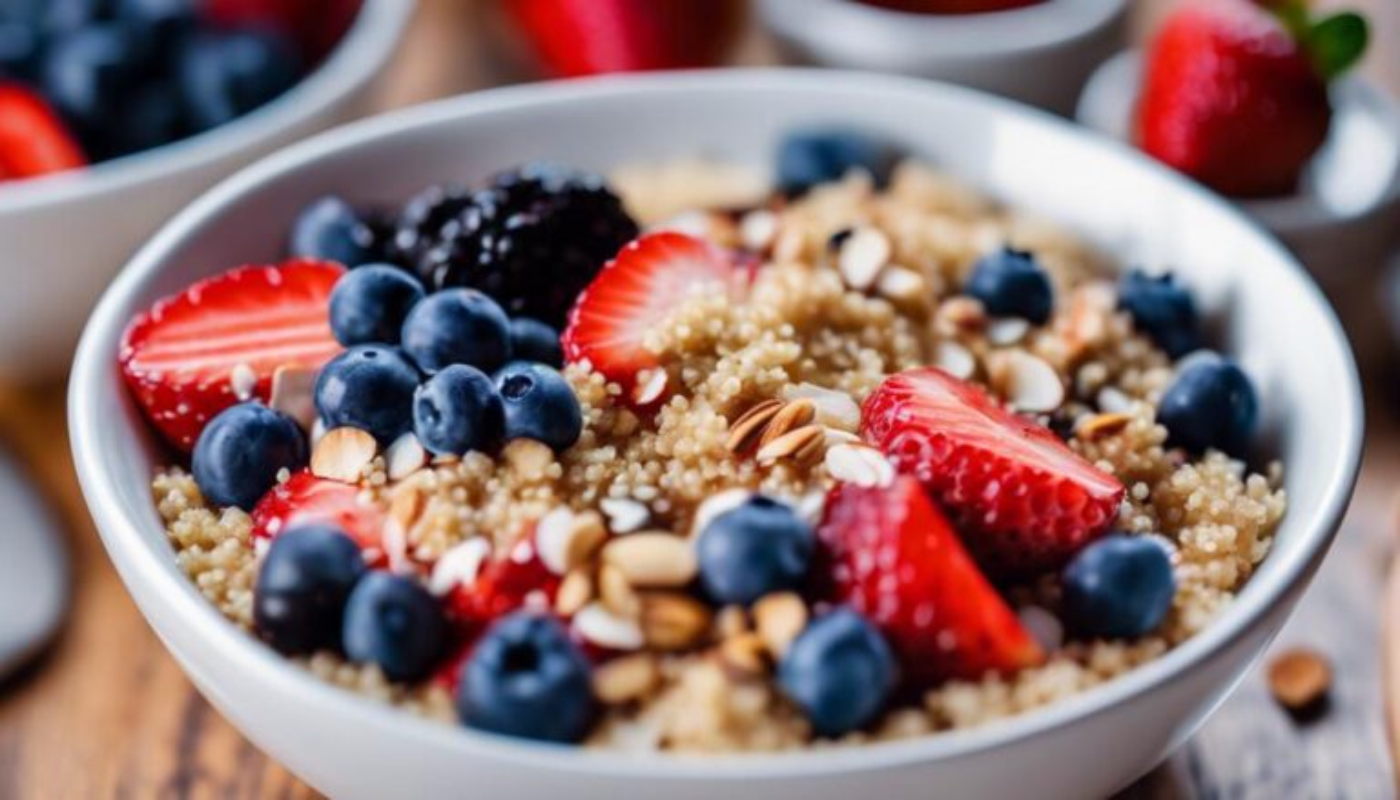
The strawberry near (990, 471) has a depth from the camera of 281 mm.
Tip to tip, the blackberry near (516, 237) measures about 31 mm.
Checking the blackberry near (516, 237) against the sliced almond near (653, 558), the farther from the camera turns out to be the blackberry.
